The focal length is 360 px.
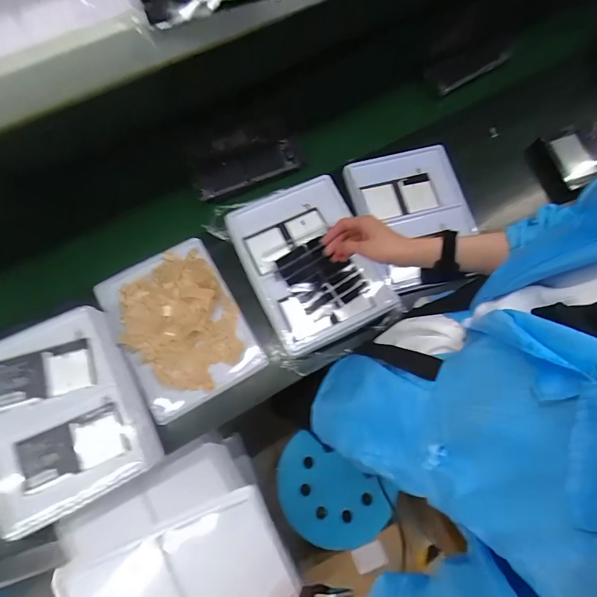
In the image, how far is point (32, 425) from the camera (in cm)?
65.3

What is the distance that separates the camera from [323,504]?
3.109ft

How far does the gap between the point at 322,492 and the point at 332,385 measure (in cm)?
40.1

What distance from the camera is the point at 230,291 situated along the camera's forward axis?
789 mm

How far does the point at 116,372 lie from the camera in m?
0.709

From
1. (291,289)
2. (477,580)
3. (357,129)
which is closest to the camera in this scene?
(477,580)

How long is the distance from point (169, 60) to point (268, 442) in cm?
124.2

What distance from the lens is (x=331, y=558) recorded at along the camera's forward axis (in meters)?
1.008

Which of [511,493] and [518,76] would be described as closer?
[511,493]

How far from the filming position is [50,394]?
2.190 ft

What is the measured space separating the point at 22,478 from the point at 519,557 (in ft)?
2.438

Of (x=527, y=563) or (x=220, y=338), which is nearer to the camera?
(x=527, y=563)

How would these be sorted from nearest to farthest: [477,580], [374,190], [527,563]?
[527,563] < [477,580] < [374,190]

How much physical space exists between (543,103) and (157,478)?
1407mm

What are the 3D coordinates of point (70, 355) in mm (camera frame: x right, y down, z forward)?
(-426, 107, 680)

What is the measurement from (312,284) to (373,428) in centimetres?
29.7

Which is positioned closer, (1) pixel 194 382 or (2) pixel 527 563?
(2) pixel 527 563

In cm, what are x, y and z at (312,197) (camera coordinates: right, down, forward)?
(3.2, -22.4, 80.9)

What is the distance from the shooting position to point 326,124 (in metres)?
0.917

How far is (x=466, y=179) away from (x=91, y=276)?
3.739 feet

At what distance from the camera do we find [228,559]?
599mm

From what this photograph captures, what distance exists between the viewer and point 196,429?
28.90 inches

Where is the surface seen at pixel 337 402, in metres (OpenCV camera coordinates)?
(0.073, 0.195, 0.685)
